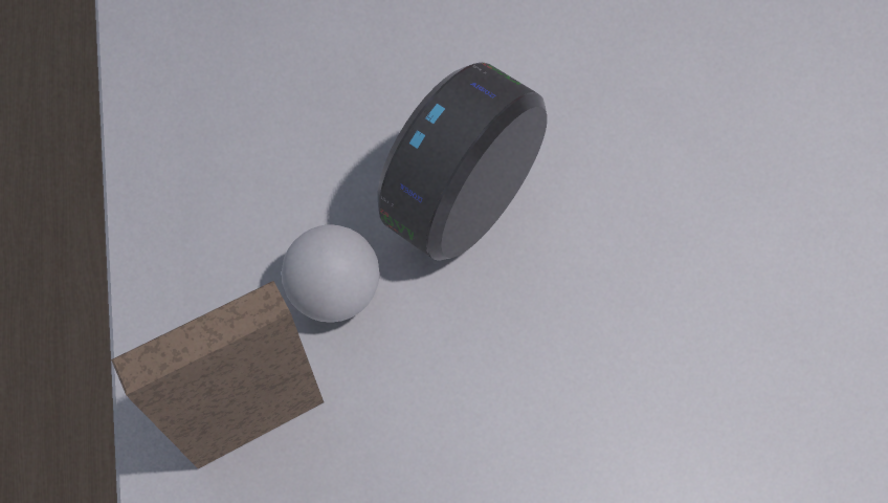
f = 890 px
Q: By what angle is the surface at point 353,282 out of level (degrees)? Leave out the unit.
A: 50
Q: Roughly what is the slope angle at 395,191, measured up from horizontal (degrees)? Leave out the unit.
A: 63
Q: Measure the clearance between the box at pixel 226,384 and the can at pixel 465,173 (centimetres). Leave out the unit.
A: 6.5
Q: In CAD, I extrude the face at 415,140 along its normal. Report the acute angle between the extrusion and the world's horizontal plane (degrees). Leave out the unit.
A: 58
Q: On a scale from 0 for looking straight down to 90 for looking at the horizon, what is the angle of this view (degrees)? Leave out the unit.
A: 28
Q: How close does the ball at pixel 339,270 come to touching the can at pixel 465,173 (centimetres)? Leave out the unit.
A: 1.0
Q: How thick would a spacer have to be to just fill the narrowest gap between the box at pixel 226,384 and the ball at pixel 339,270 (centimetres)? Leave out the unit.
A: 2.0
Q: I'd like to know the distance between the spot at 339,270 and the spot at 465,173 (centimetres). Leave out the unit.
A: 6.8
